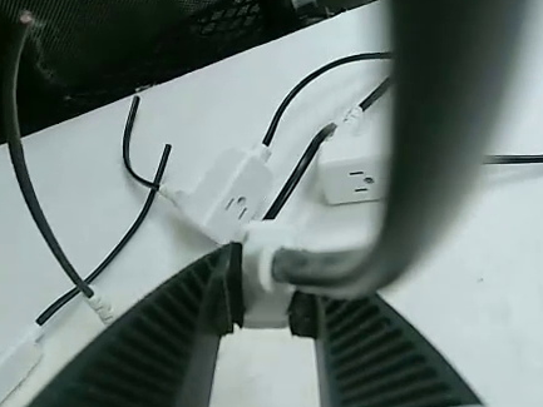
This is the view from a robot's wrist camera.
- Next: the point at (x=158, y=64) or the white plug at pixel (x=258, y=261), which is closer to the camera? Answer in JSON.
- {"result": "white plug at pixel (x=258, y=261)"}
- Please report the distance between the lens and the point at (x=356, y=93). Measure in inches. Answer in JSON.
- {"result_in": 13.7}
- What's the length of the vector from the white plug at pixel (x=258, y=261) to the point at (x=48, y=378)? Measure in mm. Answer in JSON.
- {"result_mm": 208}
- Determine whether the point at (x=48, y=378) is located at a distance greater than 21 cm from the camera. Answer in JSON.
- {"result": true}
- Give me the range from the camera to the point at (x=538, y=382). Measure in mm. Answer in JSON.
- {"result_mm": 209}
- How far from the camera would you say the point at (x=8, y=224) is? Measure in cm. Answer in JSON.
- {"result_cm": 38.2}
